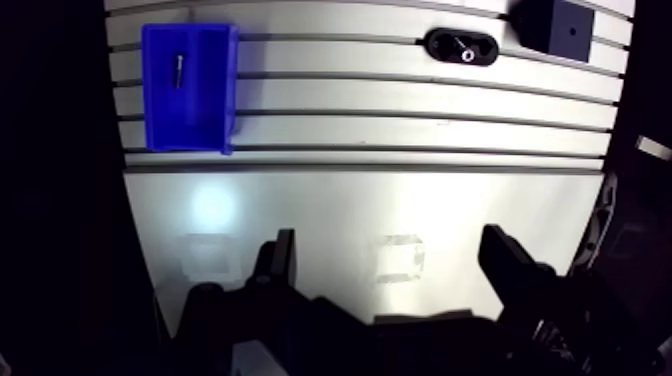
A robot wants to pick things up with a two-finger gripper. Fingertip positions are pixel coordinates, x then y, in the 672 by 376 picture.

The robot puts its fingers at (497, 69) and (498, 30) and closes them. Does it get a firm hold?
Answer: No

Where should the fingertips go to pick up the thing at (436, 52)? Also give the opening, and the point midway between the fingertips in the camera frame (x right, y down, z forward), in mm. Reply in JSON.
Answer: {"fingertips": [[463, 70], [464, 28]], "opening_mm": 55, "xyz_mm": [181, -180, 439]}

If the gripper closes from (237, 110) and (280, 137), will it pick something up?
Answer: No

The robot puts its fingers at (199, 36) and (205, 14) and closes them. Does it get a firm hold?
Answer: Yes

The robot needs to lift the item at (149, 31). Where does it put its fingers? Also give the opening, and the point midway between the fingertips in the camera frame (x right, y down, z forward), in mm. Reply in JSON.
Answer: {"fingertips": [[136, 96], [176, 94]], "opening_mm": 55, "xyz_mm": [-200, -118, 425]}

